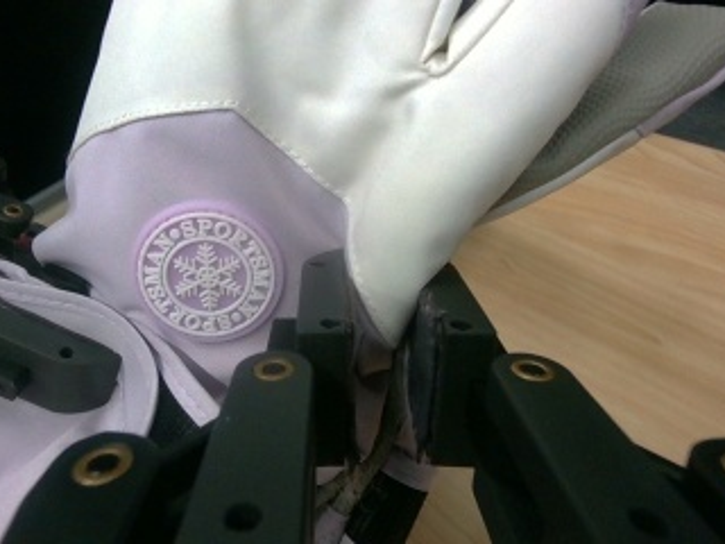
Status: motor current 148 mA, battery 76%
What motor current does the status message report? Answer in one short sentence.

The motor current is 148 mA.

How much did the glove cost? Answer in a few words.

Can't tell from the photo.

What's the camera's distance to the round snowflake badge at [207, 273]? Measure in inches. Format: JSON

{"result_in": 3.7}

What's the distance between point [48, 391] and the round snowflake badge at [207, 273]? Measure in inches. Format: JSON

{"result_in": 1.6}

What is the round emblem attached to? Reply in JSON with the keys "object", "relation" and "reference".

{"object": "round emblem", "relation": "on", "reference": "white and lilac glove"}

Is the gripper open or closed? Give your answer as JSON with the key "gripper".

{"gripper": "closed"}

